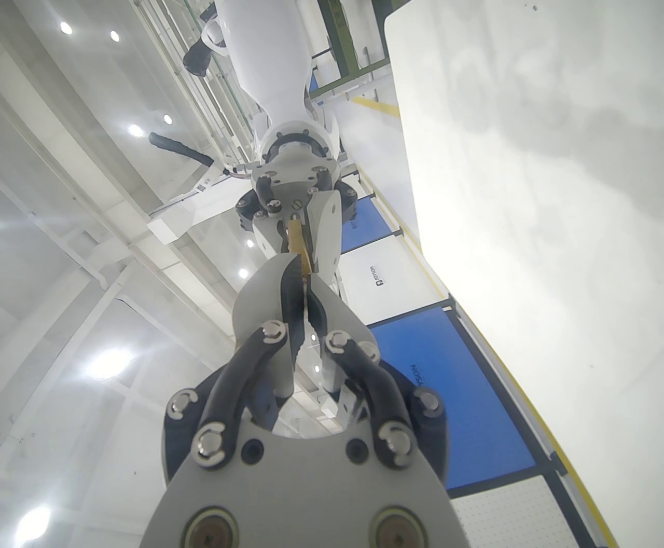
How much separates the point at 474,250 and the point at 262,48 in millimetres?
440

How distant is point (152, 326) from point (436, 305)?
135.32 inches

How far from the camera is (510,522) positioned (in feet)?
4.30

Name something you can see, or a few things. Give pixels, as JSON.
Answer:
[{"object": "key", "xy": [306, 270]}]

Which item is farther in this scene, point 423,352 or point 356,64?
point 423,352

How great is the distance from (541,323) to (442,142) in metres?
0.32

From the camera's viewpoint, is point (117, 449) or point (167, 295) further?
point (167, 295)

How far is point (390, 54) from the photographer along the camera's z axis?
1.543 ft

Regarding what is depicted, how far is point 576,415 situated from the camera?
296 mm

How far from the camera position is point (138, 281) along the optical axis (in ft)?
10.31

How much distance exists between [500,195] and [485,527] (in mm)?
2073

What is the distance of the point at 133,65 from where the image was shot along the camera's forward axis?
3507 mm

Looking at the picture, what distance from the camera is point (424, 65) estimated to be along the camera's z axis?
0.37m

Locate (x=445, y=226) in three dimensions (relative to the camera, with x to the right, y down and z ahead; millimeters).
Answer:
(285, -109, 531)

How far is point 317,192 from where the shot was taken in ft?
0.55

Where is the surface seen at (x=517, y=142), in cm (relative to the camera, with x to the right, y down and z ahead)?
(22.5, -14.8, 25.9)

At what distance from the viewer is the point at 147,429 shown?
2749mm

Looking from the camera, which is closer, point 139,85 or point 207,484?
point 207,484
